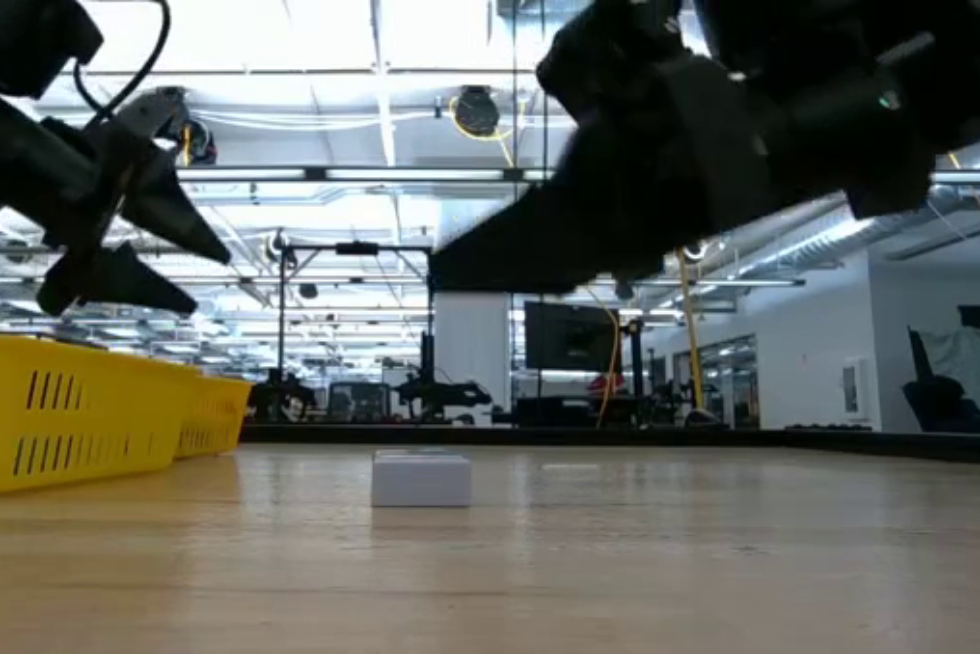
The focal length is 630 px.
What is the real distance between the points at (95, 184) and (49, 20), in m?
0.102
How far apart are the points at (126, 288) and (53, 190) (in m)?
0.081
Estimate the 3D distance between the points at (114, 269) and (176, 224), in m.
0.081
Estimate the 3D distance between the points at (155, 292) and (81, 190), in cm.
8.6
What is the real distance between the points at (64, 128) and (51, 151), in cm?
3.1
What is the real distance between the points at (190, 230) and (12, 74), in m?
0.144
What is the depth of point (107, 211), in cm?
41.8
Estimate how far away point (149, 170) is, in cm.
38.4
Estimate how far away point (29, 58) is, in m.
0.390
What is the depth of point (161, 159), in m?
0.395
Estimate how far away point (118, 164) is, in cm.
36.0
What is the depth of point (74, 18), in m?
0.401
